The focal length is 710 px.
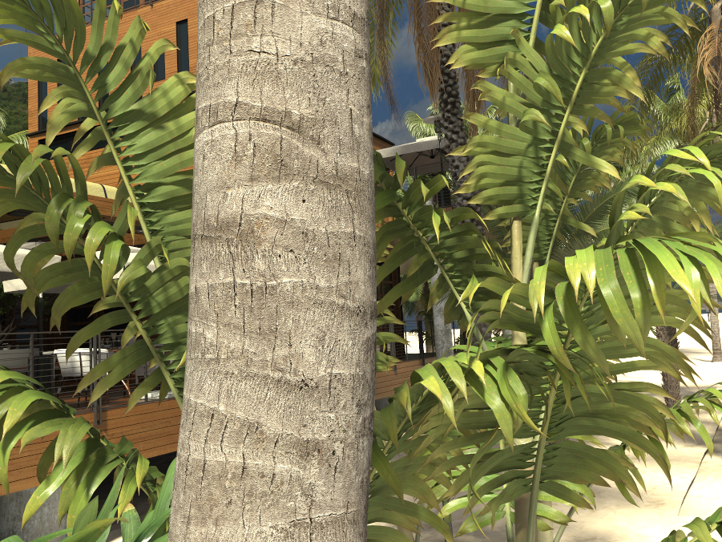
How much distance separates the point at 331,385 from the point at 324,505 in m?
0.23

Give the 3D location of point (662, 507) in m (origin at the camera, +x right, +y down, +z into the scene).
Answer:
(4.05, 3.17, 9.58)

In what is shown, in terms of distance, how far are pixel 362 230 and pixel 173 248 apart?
65.6 inches

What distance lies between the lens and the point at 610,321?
1.90m

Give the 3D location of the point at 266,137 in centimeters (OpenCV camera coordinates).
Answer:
(-19, -26, 139)

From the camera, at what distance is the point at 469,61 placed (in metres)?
3.34

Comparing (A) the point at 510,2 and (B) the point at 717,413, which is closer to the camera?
(A) the point at 510,2

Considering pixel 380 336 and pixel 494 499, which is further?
pixel 380 336

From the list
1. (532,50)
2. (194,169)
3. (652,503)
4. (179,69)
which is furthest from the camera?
(179,69)

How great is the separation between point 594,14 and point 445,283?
4.56 ft

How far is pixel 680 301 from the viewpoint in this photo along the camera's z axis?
2.36 m

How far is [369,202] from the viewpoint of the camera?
4.91 feet

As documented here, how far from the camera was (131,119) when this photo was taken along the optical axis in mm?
2827

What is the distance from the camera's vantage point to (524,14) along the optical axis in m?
3.28

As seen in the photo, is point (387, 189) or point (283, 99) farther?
point (387, 189)

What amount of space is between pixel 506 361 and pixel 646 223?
1.54 meters

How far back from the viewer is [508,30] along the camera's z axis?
10.8 feet

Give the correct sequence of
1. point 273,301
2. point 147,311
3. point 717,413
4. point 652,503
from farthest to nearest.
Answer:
point 717,413, point 652,503, point 147,311, point 273,301

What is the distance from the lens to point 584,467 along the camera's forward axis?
9.52ft

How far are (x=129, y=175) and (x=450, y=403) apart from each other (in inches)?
64.1

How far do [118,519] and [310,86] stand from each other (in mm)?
999

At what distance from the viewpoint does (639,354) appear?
2568 mm

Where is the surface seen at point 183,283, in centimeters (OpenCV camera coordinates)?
(-67, 5, 271)
